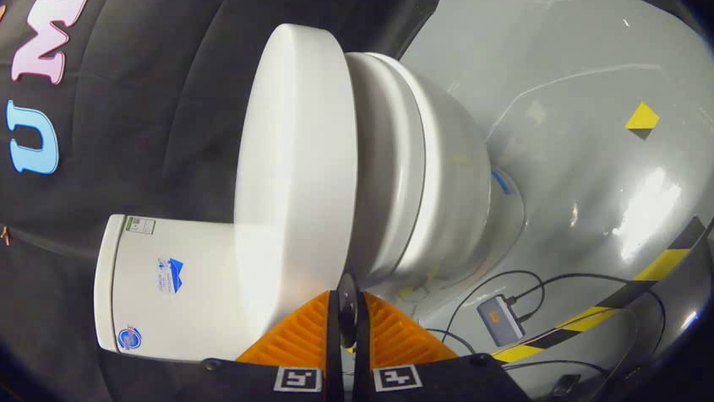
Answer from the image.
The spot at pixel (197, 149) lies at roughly 78.5 centimetres from the camera.
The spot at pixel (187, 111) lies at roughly 67.1 centimetres from the camera.
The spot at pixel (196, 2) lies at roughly 43.1 centimetres from the camera.
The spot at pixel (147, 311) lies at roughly 32.2 centimetres from the camera.
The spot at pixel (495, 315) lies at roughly 42.3 centimetres from the camera.
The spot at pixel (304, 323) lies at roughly 11.0 centimetres from the camera.
